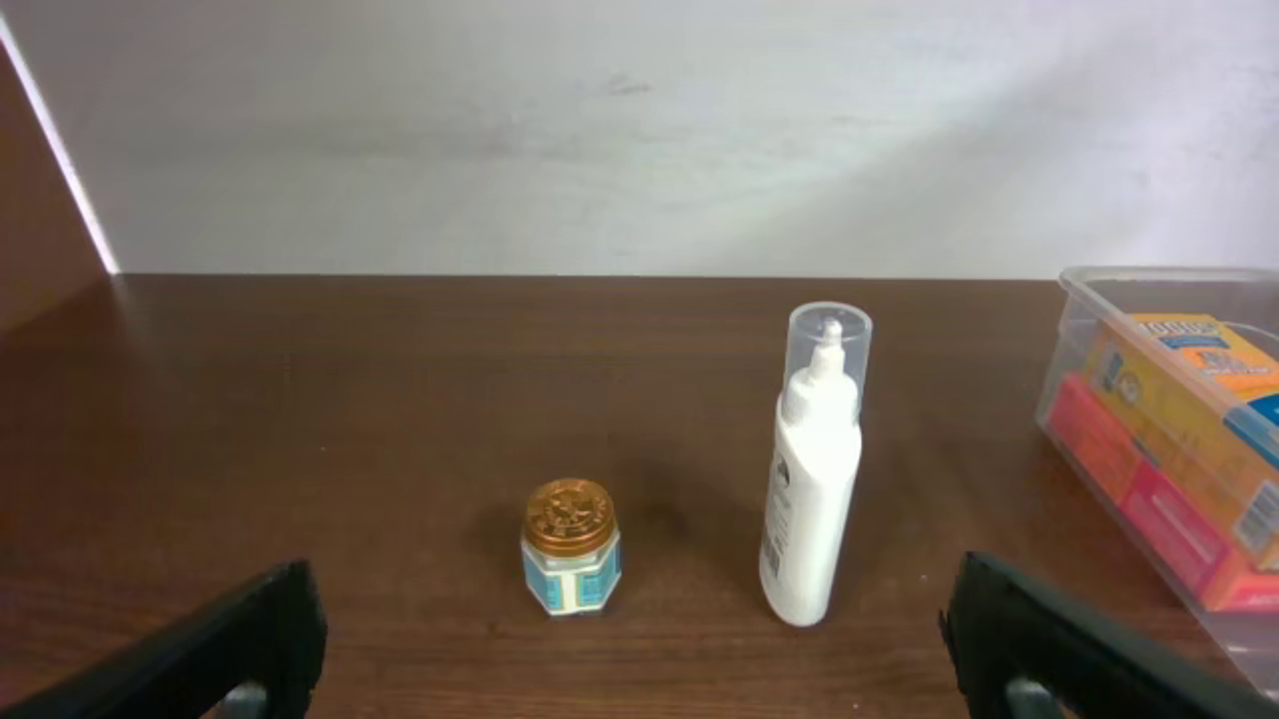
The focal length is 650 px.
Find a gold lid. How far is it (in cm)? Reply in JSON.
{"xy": [570, 522], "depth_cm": 27.4}
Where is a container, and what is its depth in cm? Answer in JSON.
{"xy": [1156, 416], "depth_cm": 31.5}
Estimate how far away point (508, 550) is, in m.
0.328
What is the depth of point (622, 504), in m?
0.357
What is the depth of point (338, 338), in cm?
52.9
